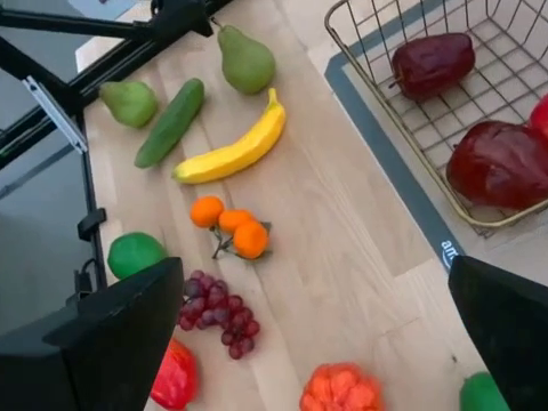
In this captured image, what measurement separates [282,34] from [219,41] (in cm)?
11.9

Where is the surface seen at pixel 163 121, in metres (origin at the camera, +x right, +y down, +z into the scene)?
(-0.169, -0.128, 0.569)

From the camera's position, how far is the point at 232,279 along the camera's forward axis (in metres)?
0.466

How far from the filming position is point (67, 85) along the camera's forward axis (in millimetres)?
710

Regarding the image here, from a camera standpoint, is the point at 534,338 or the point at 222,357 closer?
the point at 534,338

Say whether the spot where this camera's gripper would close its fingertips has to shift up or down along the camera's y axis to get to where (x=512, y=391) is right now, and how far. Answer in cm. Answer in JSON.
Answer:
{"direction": "down", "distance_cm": 2.2}

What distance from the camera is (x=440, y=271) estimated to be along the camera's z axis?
1.214ft

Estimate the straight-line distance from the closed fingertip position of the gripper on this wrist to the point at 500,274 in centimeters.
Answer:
4.8

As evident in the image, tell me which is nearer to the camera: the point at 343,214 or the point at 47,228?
the point at 343,214

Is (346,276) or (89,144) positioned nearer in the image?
(346,276)

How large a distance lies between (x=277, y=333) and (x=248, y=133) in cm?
25.9

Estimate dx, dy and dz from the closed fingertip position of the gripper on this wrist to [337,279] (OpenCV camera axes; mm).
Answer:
(58, 63, 302)

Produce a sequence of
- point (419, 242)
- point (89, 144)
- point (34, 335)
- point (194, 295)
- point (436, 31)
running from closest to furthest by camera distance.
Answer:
1. point (34, 335)
2. point (419, 242)
3. point (194, 295)
4. point (436, 31)
5. point (89, 144)

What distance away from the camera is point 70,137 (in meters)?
0.676

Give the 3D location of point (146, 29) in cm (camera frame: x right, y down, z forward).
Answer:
(-22.4, -31.0, 65.2)

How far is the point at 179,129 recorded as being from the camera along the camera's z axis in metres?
0.575

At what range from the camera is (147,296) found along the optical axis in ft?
0.276

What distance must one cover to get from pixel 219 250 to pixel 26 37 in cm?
320.5

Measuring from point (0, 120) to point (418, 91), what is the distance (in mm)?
2974

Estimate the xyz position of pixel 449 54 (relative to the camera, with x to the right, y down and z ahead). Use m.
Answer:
(0.184, -0.159, 0.384)

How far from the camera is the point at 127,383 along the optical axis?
0.077 m

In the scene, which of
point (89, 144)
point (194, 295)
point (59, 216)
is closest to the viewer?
point (194, 295)

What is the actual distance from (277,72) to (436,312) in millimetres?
393

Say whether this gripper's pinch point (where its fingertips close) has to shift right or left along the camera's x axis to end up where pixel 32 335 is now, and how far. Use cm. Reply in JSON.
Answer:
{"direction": "left", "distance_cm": 5.3}

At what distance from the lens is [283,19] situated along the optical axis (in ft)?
1.934

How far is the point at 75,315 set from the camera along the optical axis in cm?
6.9

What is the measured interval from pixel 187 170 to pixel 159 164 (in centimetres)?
9.5
